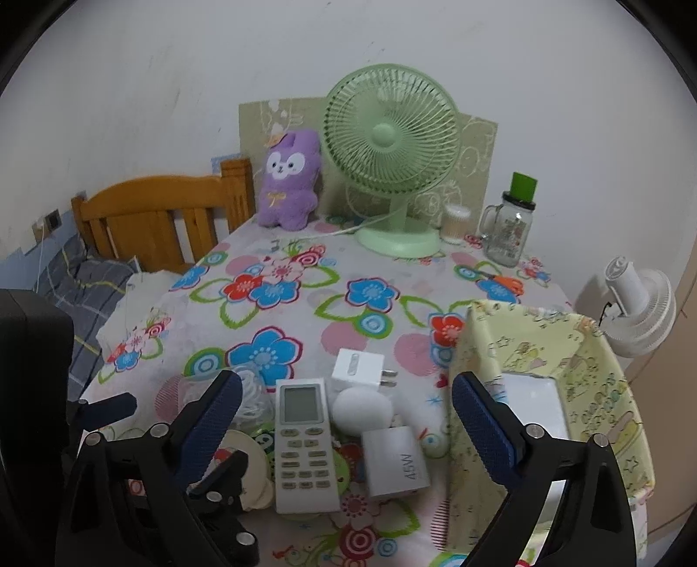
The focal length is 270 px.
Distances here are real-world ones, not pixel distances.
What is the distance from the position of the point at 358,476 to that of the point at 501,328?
0.178 meters

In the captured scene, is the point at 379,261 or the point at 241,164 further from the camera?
the point at 241,164

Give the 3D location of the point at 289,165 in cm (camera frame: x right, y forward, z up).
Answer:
(-11.7, 48.7, 27.1)

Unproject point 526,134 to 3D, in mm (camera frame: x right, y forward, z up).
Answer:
(404, 415, 368)

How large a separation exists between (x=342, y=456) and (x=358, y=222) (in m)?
0.494

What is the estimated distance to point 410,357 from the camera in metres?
0.286

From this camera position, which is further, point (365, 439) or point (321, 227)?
point (321, 227)

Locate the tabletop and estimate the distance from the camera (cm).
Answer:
(304, 322), 32.4 cm

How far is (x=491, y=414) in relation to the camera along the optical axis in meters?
0.075

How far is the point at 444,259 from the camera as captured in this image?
471 millimetres

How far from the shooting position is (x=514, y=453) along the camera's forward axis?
5.7 centimetres

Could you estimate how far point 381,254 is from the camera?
18.58 inches

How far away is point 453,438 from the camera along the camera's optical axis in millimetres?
194

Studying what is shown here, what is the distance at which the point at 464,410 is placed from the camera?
0.311 feet

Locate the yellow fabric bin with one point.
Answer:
(600,392)

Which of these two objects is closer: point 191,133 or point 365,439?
point 365,439

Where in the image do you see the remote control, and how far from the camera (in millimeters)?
(304,441), 180 millimeters

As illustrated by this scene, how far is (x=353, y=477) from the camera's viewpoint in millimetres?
182

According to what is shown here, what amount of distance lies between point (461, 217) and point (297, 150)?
14.28 inches

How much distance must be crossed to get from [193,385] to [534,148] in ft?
2.445
